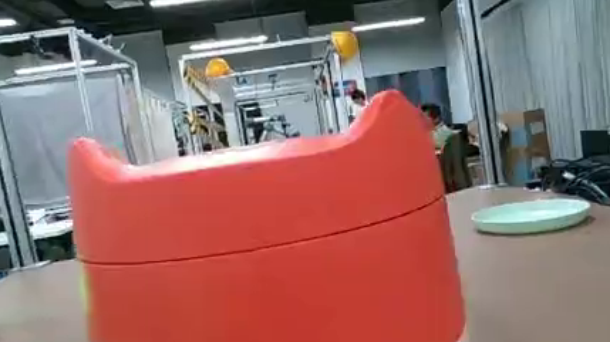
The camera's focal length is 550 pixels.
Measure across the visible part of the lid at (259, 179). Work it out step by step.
Real size: about 14.5 cm
Edge pixels: (73, 208), (434, 153)
Apparent size = sqrt((434 - 73)^2 + (208 - 153)^2) = 365 px
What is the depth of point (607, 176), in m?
1.019
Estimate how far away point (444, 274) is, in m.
0.229
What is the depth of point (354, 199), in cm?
19.5
